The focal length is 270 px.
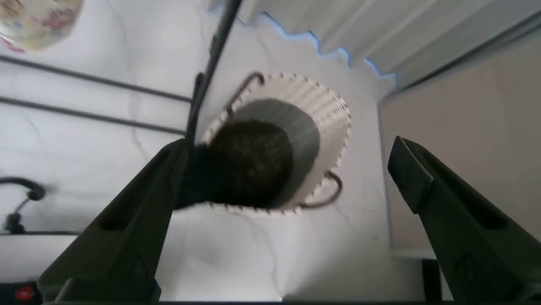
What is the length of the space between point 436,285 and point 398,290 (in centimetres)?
18.3

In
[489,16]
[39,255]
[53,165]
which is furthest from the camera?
[489,16]

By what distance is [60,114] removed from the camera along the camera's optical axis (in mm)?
906

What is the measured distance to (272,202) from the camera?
3.136ft

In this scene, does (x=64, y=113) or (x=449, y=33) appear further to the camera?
(x=449, y=33)

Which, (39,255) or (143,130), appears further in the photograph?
(143,130)

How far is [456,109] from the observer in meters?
1.114

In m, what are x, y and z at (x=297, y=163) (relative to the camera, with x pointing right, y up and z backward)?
(0.107, -0.034, -1.004)

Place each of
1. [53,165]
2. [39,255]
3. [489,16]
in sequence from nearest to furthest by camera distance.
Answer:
[39,255]
[53,165]
[489,16]

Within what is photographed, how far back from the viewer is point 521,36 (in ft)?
3.304

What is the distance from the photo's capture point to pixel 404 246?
1214 mm

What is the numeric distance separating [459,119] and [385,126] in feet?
1.154

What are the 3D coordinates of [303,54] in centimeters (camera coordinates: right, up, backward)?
(17.9, 49.0, -135.3)

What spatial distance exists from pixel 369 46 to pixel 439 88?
393mm

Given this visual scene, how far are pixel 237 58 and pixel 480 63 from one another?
0.985 m

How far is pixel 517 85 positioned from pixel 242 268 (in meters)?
1.179

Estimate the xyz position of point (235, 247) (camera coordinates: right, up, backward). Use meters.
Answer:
(-0.120, -0.348, -1.014)

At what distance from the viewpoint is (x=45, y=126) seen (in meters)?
0.883

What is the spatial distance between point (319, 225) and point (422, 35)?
1020mm

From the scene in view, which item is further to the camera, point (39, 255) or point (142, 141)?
point (142, 141)

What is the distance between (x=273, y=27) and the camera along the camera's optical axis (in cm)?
131.7

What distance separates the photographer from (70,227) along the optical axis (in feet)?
2.780

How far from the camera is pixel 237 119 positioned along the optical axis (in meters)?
0.937
